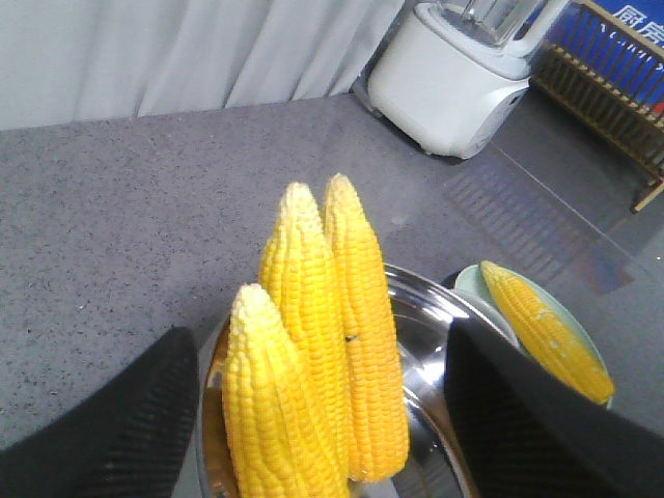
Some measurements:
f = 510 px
The depth of the white appliance at [457, 83] is 743 mm.
The photo places the surface at [105, 306] at a depth of 394 mm.
Out of the surface at [174, 414] and the surface at [408, 316], closest to the camera is the surface at [174, 414].
Straight-line distance, the surface at [210, 159] to the white appliance at [457, 83]: 382 mm.
Of the surface at [210, 159] and the surface at [661, 89], the more remote from the camera is the surface at [661, 89].
The depth at the surface at [611, 336] is 714 mm.
The surface at [570, 148] lies at roughly 1214 mm from the camera.
